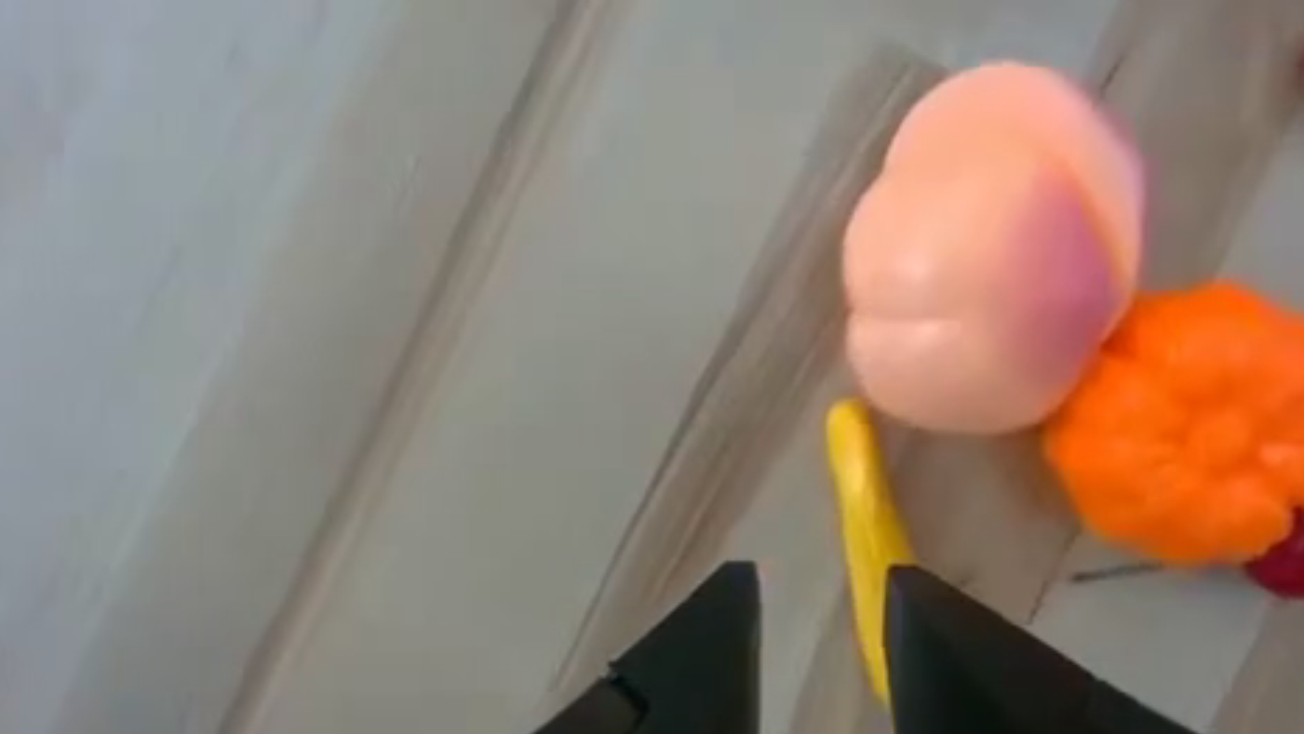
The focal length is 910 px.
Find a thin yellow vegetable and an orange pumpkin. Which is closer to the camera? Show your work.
Thin yellow vegetable: pixel (875, 534), depth ≈ 17.5 cm
Orange pumpkin: pixel (1202, 425), depth ≈ 15.2 cm
Compare the depths: 15.2 < 17.5
Closer to the camera: orange pumpkin
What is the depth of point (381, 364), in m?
0.18
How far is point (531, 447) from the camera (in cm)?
18.2
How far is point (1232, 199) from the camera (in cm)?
18.5
